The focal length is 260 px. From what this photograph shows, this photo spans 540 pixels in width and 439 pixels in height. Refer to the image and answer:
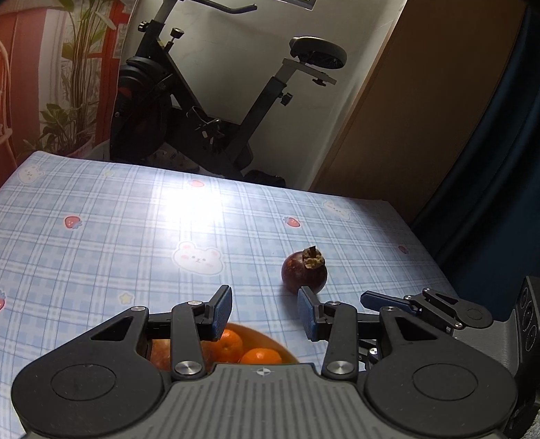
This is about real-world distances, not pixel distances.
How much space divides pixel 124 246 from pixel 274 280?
0.200 meters

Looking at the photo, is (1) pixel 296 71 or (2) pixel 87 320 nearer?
(2) pixel 87 320

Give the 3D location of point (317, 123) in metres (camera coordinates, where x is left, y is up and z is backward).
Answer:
(-0.236, 0.476, -1.203)

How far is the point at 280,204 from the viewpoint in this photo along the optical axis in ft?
1.558

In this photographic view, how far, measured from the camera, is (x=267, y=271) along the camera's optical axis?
342mm

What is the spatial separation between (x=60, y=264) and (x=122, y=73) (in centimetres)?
98.6

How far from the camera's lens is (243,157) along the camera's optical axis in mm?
1056

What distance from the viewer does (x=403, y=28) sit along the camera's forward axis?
41.0 centimetres

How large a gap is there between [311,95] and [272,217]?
3.020 feet

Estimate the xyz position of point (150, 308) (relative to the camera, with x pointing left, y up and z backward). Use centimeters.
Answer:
(12.7, -9.4, -24.3)

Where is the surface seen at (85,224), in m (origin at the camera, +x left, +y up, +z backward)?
(0.247, -0.004, -0.284)

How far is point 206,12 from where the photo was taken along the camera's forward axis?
90.7 centimetres

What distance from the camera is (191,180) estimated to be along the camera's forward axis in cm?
43.9

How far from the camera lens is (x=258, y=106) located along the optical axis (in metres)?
0.888

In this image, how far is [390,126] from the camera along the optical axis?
56.0 cm

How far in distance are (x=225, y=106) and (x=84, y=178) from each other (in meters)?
0.983

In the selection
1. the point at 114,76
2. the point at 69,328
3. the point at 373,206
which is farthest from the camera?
the point at 114,76

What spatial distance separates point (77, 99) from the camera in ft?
2.092

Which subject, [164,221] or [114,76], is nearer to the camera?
[164,221]

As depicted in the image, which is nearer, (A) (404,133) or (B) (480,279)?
(B) (480,279)

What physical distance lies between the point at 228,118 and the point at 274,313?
1138 millimetres

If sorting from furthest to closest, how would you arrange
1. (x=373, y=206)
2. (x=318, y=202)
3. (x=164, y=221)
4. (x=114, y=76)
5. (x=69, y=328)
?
(x=114, y=76), (x=373, y=206), (x=318, y=202), (x=164, y=221), (x=69, y=328)

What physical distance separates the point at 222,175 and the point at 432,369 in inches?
43.30
